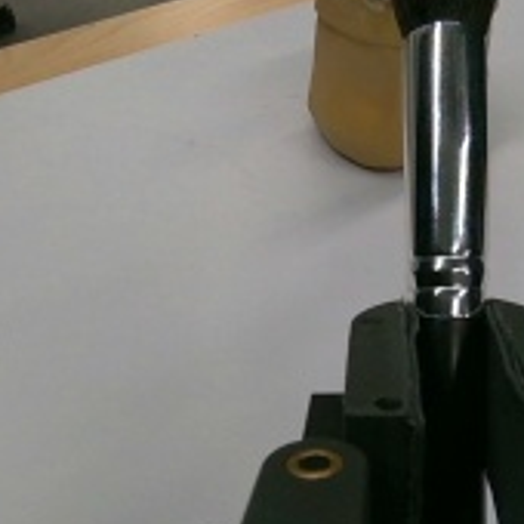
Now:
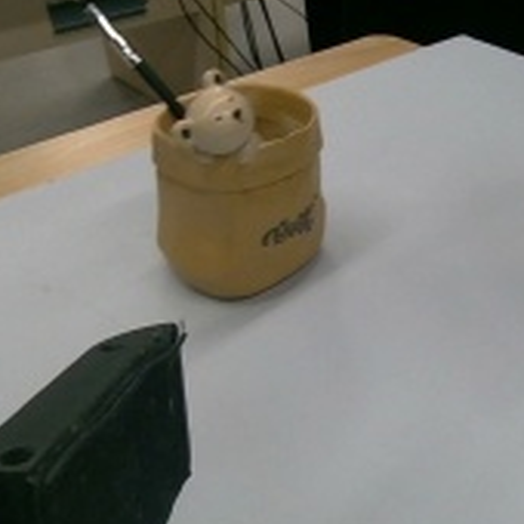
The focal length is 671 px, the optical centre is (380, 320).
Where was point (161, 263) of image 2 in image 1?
[309, 127]
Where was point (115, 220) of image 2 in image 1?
[262, 79]
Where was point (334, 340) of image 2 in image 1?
[490, 223]
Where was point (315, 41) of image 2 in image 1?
out of view
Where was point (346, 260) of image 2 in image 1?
[505, 141]
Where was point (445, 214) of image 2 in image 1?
out of view
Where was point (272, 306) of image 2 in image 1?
hidden
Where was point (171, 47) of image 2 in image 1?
out of view
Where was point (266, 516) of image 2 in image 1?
hidden
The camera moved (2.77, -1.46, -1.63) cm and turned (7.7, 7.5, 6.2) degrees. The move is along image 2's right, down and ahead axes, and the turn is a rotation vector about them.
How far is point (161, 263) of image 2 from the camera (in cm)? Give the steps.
Same point in image 1: (309, 127)
Lens distortion: small
Without the rotation = (309, 127) rotated by (-7.7, -7.5, -6.2) degrees = (206, 231)
Disparity in x = 206 - 161 = 45 px
Pixels from centre = 206 - 380 = -174 px
Depth = (focal length * move right - pixels from centre * move ahead) / disparity = (671 * 2.77 - (-174) * (-1.63)) / 45 = (1858.67 - 283.62) / 45 = 1575.05 / 45 = 35.0 cm
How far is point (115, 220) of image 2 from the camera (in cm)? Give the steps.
Same point in image 1: (262, 79)
Lens distortion: small
Without the rotation = (262, 79) rotated by (-7.7, -7.5, -6.2) degrees = (154, 189)
Disparity in x = 154 - 115 = 39 px
Pixels from centre = 154 - 380 = -226 px
Depth = (focal length * move right - pixels from centre * move ahead) / disparity = (671 * 2.77 - (-226) * (-1.63)) / 39 = (1858.67 - 368.38) / 39 = 1490.29 / 39 = 38.2 cm
